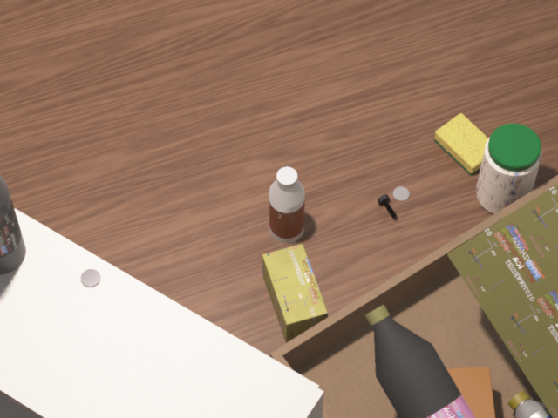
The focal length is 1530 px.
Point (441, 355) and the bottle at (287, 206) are 0.3 m apart.
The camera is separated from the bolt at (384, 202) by 2.3 m.
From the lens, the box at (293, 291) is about 2.2 m away.
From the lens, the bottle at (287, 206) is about 2.2 m away.
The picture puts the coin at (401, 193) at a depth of 2.4 m.
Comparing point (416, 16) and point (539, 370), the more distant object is point (416, 16).
